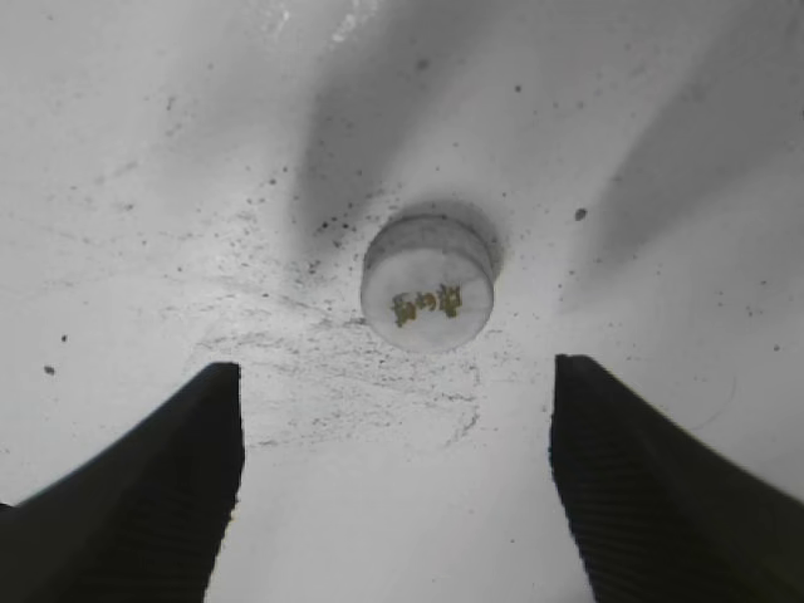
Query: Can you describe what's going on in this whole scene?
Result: A small, pale, round object with brownish-gold markings on its flat face rests on a whitish surface covered in dark specks and scuffs. Two dark, blurry gripper fingers reach in from the bottom corners, and soft shadows fall across the upper part of the surface.
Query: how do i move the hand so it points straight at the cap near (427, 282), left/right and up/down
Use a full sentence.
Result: The planar move that aligns the end effector with the cap near (427, 282) is 6 millimetres to the right and 20 millimetres up.
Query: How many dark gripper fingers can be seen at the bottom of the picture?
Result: Two fingers
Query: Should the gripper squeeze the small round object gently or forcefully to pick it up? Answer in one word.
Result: Gently
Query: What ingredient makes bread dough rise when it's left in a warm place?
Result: Yeast
